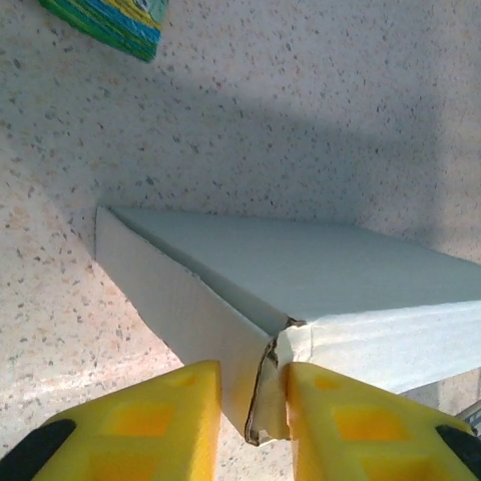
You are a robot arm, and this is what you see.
**Question:** How far forward of the tool tip is the paper box at [329, 286], along the tool axis, in centimetres?
**Answer:** 3.8

**Question:** Move the end effector until it points at the paper box at [329, 286] — how far in each direction, sideways and vertical, in centimetres? Use signs: + is right and up.
**Answer:** (2.4, 0.3)

